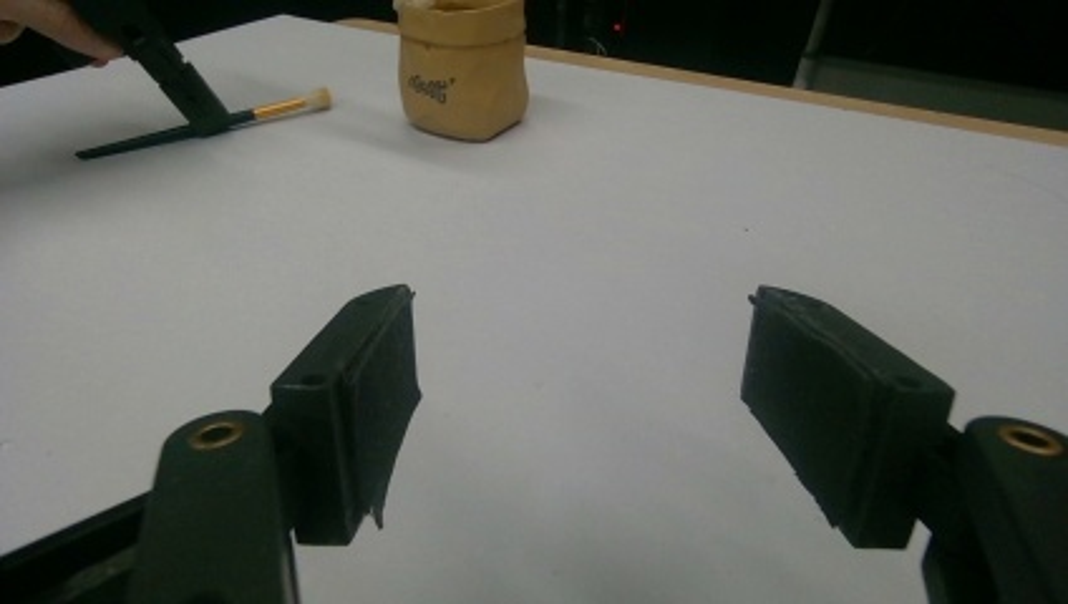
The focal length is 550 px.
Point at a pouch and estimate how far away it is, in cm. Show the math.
Pixel: (459, 66)
Edge pixels: (399, 73), (525, 68)
Apparent size = √((525 − 399)² + (73 − 68)²) = 126 px
Actual size ≈ 7.9 cm
Depth = focal length × actual size ÷ apparent size = 550 × 7.9 ÷ 126 = 34.5 cm
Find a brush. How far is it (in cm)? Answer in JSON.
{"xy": [270, 114], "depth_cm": 38.5}
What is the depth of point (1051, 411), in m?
0.177
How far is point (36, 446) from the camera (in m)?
0.177
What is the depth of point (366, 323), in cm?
8.3
